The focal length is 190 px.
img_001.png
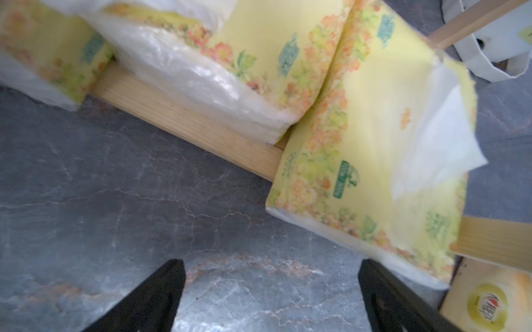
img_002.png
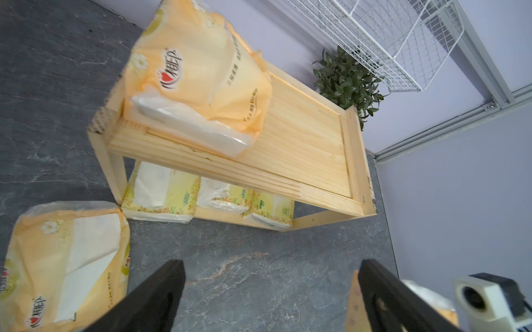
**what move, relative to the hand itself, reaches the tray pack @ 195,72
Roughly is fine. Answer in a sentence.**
To bring the fingertips to the tray pack @ 195,72, the gripper must move 5 cm left, 8 cm up and 9 cm forward.

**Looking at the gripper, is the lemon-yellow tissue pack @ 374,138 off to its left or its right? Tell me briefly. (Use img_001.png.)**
The lemon-yellow tissue pack @ 374,138 lies to the gripper's right.

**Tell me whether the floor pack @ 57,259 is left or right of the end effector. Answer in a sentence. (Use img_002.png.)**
To reach the floor pack @ 57,259, the hand has to go left.

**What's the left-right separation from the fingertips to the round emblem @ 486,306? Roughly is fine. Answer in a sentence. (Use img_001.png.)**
Laterally, the round emblem @ 486,306 lies away from the gripper tips by 20 cm right.

